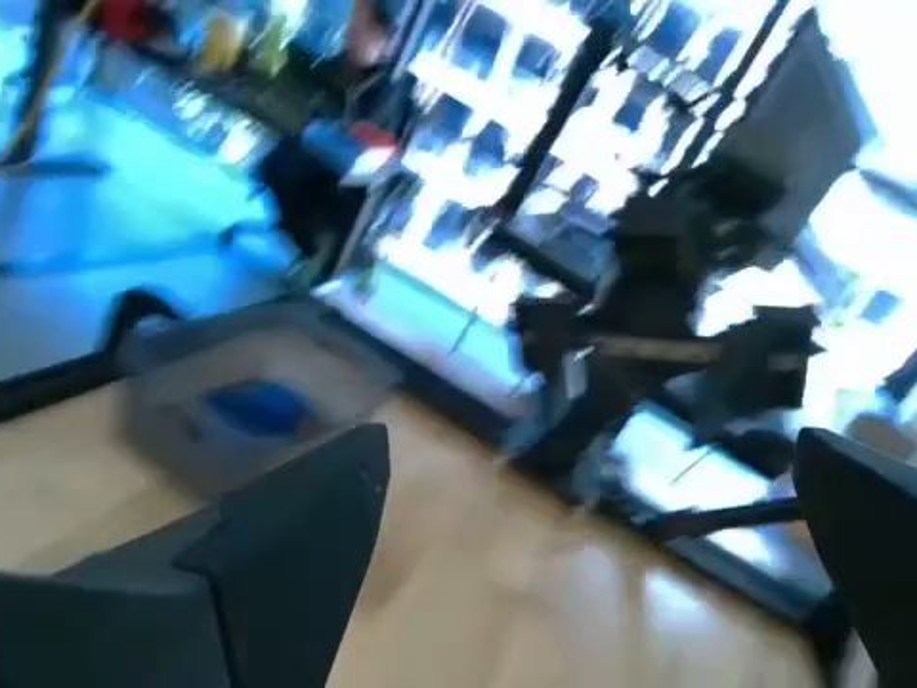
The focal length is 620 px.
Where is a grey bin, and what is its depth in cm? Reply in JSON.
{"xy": [270, 343], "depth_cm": 63.1}
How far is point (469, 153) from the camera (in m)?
3.421
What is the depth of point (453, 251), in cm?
354.6
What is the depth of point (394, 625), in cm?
45.6
